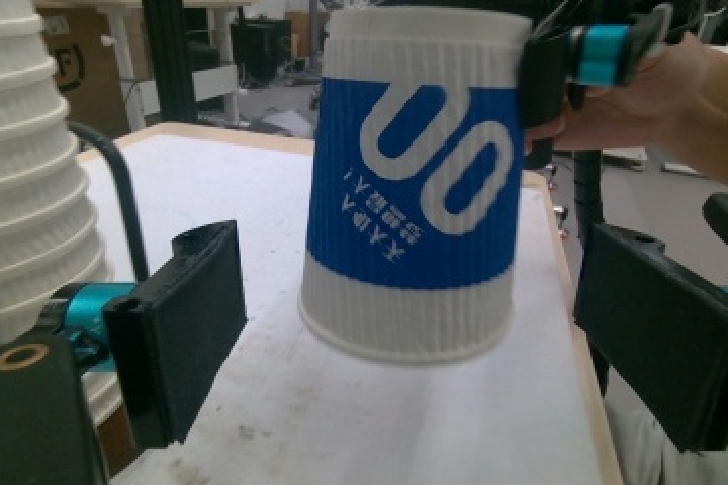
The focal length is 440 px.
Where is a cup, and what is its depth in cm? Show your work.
Location: (407, 296)
Edge pixels: (315, 176), (519, 191)
Apparent size = sqrt((519 - 315)^2 + (191 - 176)^2) = 205 px
Actual size: about 5.6 cm
Depth = focal length * actual size / apparent size = 440 * 5.6 / 205 = 12.0 cm
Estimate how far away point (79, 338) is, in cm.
7.2
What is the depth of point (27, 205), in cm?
14.3
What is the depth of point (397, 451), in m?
0.204
